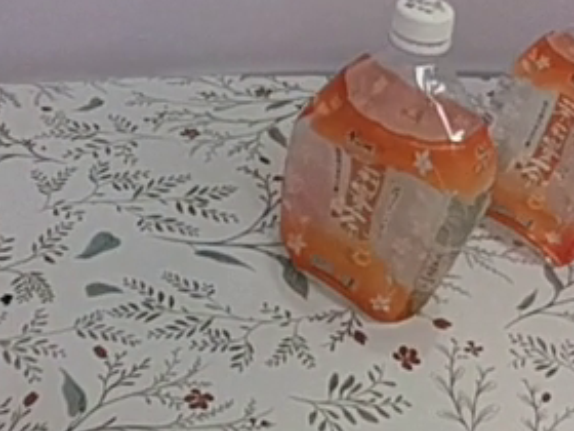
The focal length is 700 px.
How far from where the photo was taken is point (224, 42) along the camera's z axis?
0.629m

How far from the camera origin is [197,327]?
41.2cm

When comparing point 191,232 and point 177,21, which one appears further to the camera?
point 177,21

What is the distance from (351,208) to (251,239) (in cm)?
10.5

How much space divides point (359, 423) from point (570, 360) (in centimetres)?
15.3

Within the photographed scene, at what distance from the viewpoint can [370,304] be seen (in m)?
0.420

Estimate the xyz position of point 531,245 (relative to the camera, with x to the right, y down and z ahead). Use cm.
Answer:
(18.3, 2.4, 50.3)

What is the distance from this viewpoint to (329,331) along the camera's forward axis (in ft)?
1.385

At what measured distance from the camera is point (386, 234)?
0.385m

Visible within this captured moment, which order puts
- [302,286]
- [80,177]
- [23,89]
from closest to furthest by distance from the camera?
[302,286] → [80,177] → [23,89]

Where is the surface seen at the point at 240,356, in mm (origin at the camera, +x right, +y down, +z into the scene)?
(-27, 81, 400)

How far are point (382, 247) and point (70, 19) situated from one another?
14.03 inches

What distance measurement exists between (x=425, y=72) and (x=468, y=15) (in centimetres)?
38.4

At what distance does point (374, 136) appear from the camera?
348mm

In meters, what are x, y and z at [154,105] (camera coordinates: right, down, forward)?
(-0.112, -0.092, 0.578)

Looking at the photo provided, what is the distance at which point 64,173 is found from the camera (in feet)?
1.636

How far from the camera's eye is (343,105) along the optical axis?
361 mm

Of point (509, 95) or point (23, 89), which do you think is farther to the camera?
point (23, 89)

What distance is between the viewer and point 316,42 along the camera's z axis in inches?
25.71

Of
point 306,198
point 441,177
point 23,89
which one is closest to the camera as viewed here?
point 441,177

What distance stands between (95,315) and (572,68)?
338 millimetres

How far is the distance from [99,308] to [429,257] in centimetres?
19.7

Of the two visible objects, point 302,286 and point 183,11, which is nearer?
point 302,286
